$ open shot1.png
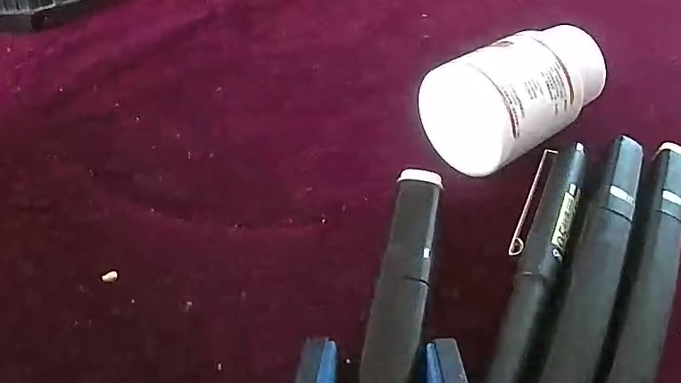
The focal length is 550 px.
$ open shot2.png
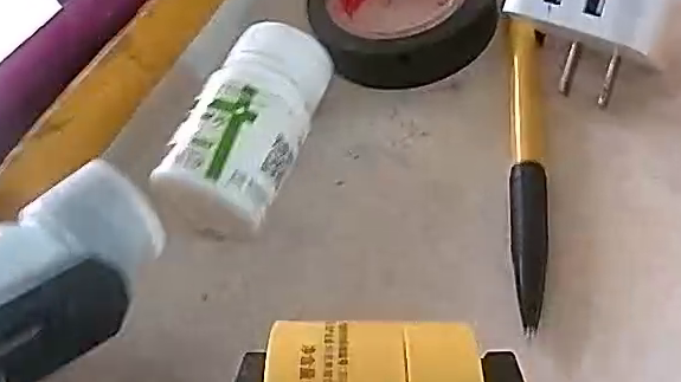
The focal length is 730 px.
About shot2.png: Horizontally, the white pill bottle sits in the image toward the left.
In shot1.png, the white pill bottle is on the right.
